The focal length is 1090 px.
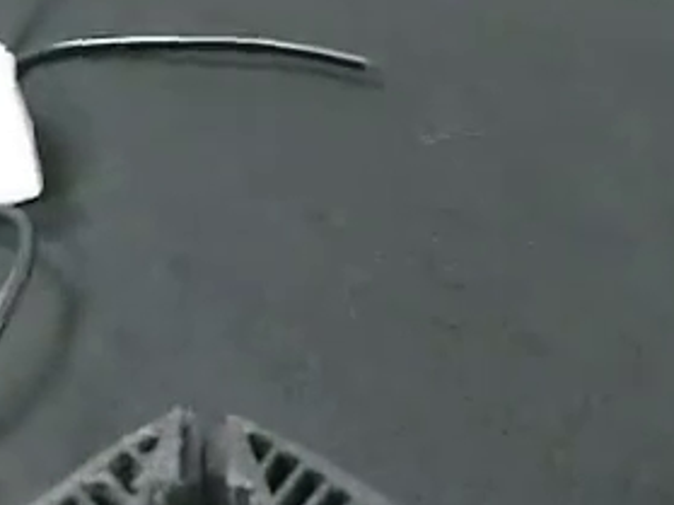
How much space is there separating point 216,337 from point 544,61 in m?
0.15

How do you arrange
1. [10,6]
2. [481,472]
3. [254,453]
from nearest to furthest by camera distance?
[254,453] → [481,472] → [10,6]

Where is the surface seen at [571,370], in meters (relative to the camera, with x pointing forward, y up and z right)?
(0.282, -0.030, 0.060)

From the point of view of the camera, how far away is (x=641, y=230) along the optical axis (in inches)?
12.32

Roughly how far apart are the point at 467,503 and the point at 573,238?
0.300ft

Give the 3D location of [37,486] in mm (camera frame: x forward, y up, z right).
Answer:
(265, -57, -73)

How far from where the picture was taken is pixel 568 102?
0.35 m

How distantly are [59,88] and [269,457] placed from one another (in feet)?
0.90

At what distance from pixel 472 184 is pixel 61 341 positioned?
0.419 feet

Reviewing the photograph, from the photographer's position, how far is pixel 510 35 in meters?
0.37

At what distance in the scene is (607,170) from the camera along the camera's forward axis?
0.33 meters

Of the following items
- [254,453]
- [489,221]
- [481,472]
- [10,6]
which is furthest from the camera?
[10,6]

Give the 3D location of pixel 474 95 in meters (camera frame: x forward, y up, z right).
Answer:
(0.355, 0.050, 0.044)

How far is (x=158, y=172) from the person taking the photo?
337 mm

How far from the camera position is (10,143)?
0.32 m

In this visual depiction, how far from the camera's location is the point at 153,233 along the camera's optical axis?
32.0cm

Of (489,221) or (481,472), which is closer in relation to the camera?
(481,472)

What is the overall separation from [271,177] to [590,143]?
0.319 feet

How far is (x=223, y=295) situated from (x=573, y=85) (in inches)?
5.33

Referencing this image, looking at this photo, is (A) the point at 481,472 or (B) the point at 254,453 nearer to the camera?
(B) the point at 254,453

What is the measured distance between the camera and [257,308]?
30.0cm

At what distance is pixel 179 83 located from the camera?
365 millimetres
